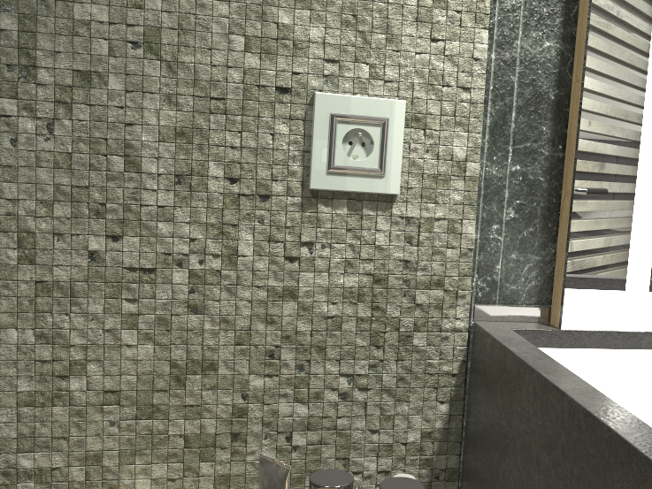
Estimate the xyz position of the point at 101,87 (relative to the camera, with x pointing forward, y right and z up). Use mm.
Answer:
(1019, -276, 197)

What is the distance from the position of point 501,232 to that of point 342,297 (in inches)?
9.7

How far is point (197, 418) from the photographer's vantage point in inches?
42.5

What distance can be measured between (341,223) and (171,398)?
32cm

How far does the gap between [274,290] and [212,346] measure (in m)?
0.11

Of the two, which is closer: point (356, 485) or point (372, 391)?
point (372, 391)

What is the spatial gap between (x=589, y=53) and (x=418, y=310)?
0.43 metres

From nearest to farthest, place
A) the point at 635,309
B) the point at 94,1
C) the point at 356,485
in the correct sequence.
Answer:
the point at 94,1
the point at 635,309
the point at 356,485

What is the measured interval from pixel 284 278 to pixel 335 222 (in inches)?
4.1

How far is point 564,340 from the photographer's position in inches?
42.2

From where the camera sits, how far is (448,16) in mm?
1045

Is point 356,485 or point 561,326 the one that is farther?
point 356,485

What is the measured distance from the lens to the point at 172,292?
3.47 ft

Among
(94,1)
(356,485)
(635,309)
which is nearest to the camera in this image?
(94,1)

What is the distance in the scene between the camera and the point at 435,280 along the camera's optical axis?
3.57 feet

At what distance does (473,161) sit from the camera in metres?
1.07

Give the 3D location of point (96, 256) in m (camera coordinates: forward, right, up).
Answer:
(1.05, -0.29, -0.02)

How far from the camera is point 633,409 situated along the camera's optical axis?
3.15ft

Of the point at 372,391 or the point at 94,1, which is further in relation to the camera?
the point at 372,391

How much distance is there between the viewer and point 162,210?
1.04 metres

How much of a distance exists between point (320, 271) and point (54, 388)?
0.37 metres

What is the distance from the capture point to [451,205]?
108cm

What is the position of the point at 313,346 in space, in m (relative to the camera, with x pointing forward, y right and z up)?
(1.08, -0.02, -0.14)
